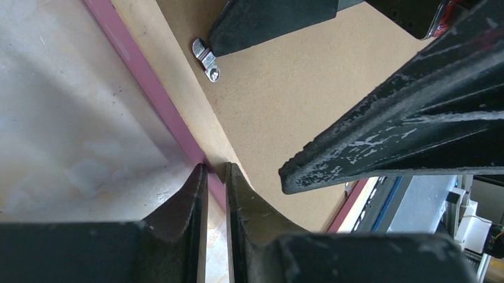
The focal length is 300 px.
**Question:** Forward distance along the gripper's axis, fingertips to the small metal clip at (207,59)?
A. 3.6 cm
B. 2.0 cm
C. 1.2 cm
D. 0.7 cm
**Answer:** A

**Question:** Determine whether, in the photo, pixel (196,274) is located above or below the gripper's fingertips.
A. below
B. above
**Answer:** A

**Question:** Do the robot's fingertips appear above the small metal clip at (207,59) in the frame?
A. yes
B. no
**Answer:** B

